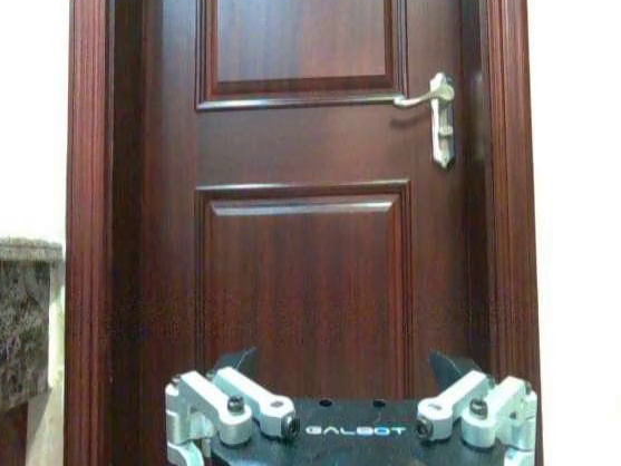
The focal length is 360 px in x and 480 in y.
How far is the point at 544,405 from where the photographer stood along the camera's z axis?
0.59m

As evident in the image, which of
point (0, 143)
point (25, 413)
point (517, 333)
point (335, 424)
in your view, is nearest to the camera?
point (335, 424)

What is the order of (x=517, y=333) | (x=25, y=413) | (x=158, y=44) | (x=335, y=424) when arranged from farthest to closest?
1. (x=158, y=44)
2. (x=25, y=413)
3. (x=517, y=333)
4. (x=335, y=424)

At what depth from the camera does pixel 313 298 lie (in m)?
0.74

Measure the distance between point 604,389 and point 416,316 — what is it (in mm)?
323

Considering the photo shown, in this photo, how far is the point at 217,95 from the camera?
0.78m

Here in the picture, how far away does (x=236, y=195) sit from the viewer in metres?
0.76

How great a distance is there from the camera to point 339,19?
2.527ft

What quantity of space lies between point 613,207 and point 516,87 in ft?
0.76

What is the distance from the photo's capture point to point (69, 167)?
2.193 ft

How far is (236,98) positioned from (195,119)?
0.307 ft

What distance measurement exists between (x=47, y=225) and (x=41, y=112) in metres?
0.17

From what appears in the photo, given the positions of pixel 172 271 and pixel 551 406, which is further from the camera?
pixel 172 271

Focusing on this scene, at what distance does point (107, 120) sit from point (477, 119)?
689 millimetres

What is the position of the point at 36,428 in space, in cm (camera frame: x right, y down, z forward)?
(-48.4, 26.0, 65.6)

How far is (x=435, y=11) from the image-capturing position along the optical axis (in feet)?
2.47

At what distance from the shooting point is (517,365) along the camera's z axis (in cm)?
58.5

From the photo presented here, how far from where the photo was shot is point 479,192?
662mm

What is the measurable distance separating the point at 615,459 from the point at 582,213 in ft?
1.03

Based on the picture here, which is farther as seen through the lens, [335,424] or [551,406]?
[551,406]

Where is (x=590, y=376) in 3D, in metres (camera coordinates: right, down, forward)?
(0.477, 0.183, 0.588)

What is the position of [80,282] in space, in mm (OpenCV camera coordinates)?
(-404, 66, 653)

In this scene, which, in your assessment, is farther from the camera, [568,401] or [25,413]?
[25,413]
